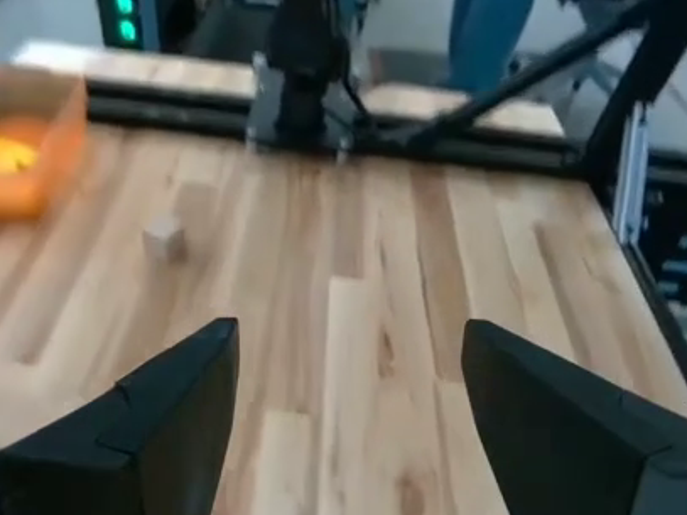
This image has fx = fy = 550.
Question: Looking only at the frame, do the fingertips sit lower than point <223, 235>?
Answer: Yes.

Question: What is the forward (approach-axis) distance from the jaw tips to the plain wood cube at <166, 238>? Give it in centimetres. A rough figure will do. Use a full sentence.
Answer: The approach-axis offset between the TCP and the plain wood cube at <166, 238> is 37cm.

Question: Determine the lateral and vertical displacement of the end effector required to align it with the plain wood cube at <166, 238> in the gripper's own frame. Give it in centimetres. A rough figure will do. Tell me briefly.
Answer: You'd move 14cm left and 10cm down.

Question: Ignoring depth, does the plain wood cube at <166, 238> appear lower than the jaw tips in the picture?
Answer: No.

